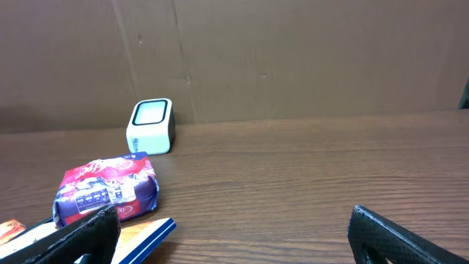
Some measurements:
Prompt: Please report the left/right offset of the snack bag located at column 114, row 180 from the gripper.
A) left by 0.162 m B) right by 0.162 m
Response: A)

Prompt: How far ahead along the tool axis is the snack bag located at column 114, row 180 from the TCP?
A) 0.193 m B) 0.280 m
Response: A)

